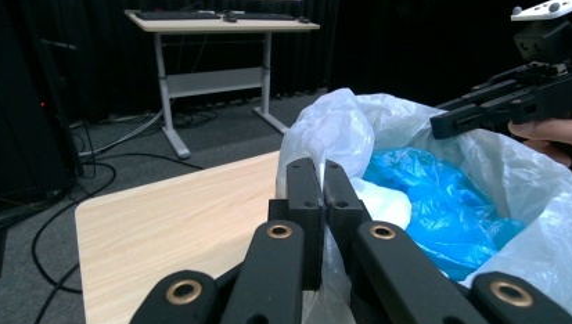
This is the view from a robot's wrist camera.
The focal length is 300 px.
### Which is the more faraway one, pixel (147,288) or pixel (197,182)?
pixel (197,182)

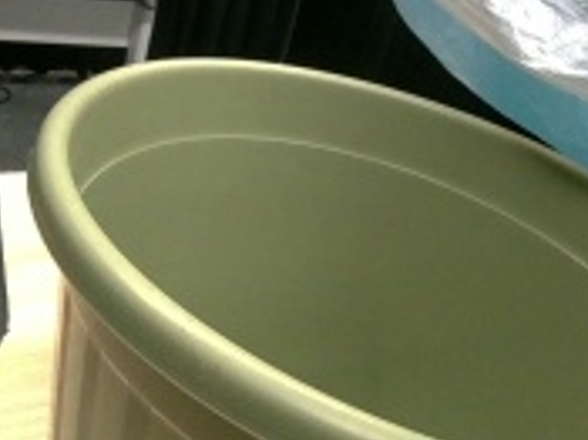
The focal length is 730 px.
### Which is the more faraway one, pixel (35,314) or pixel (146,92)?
pixel (35,314)

